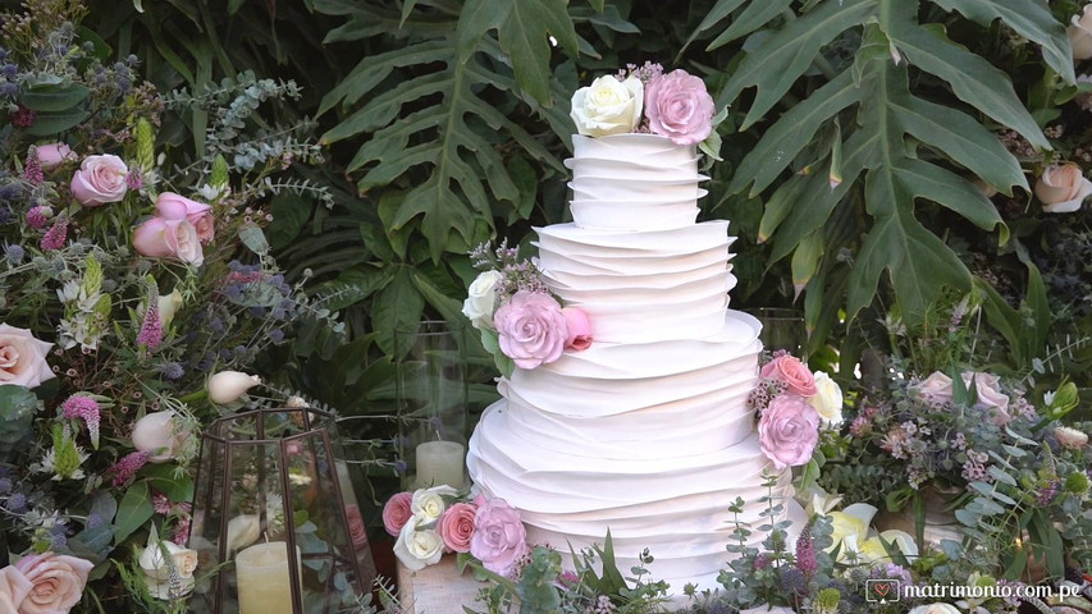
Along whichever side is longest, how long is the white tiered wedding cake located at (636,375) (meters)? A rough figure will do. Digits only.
0.4

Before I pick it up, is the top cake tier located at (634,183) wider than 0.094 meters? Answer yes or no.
Yes

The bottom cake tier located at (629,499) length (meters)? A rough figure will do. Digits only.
0.3

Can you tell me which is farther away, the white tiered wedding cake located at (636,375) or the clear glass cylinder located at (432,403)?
clear glass cylinder

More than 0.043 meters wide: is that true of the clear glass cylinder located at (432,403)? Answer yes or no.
Yes

